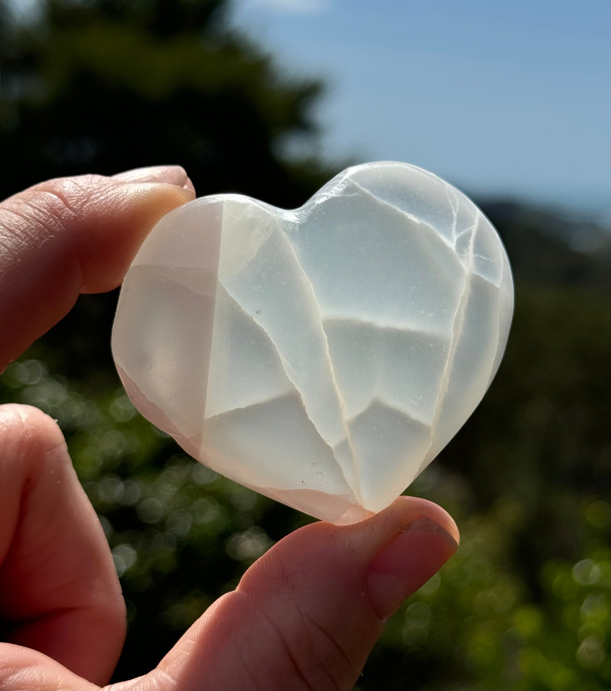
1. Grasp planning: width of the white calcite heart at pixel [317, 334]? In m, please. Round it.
0.06 m.
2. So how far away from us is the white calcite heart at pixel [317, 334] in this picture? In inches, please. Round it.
6 in.
